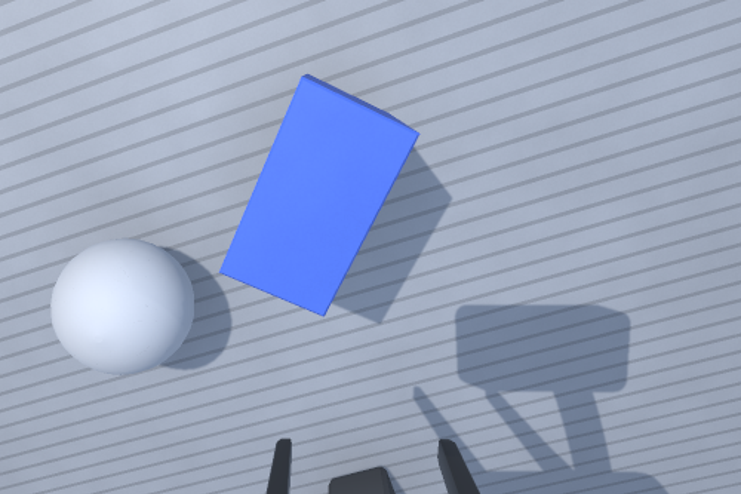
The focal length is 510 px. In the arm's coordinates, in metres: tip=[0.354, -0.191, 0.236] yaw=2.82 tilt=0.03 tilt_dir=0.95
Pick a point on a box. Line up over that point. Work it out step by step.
Box: pixel (317, 195)
Where the gripper would land: (340, 237)
Error right in the picture ≈ -0.009 m
Error up in the picture ≈ 0.038 m
Picture right, in the arm's axes = (cos(yaw), sin(yaw)) = (cos(2.82), sin(2.82)) = (-0.949, 0.316)
Picture up, in the arm's axes = (-sin(yaw), cos(yaw)) = (-0.316, -0.949)
Move = error right × picture right + error up × picture up = -0.009 × (-0.949, 0.316) + 0.038 × (-0.316, -0.949) = (-0.003, -0.039) m
Goal = tip + move = (0.354, -0.191) + (-0.003, -0.039) = (0.351, -0.230) m
Length of the move = √((-0.003)² + (-0.039)²) = 0.039 m
Lined up before moving (within 0.02 m)? 0.039 ≥ 0.02, so no
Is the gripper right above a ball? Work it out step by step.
Ball: pixel (122, 306)
Where the gripper would land: (340, 237)
Error right in the picture ≈ -0.083 m
Error up in the picture ≈ -0.009 m
Picture right, in the arm's axes = (cos(yaw), sin(yaw)) = (cos(2.82), sin(2.82)) = (-0.949, 0.316)
Picture up, in the arm's axes = (-sin(yaw), cos(yaw)) = (-0.316, -0.949)
Move = error right × picture right + error up × picture up = -0.083 × (-0.949, 0.316) + (-0.009) × (-0.316, -0.949) = (0.082, -0.018) m
Goal = tip + move = (0.354, -0.191) + (0.082, -0.018) = (0.436, -0.209) m
Length of the move = √(0.082² + (-0.018)²) = 0.084 m
Lined up (within 0.02 m)? 0.084 ≥ 0.02, so no
